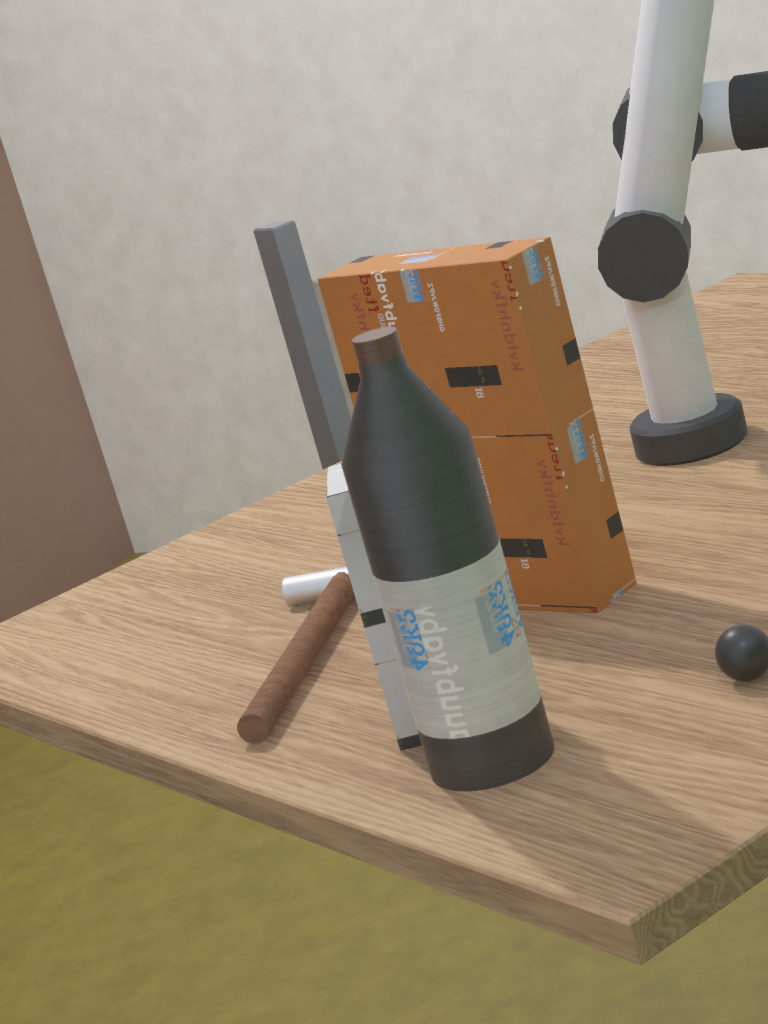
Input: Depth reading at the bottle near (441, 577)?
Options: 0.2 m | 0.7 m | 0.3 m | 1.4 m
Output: 1.4 m
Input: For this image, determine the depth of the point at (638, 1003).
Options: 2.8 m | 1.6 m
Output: 2.8 m
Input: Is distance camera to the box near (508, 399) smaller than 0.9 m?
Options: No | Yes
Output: No
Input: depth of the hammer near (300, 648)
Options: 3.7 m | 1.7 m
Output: 1.7 m
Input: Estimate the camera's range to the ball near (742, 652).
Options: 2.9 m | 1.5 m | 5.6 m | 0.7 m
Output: 1.5 m
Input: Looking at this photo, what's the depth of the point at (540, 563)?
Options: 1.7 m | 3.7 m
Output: 1.7 m
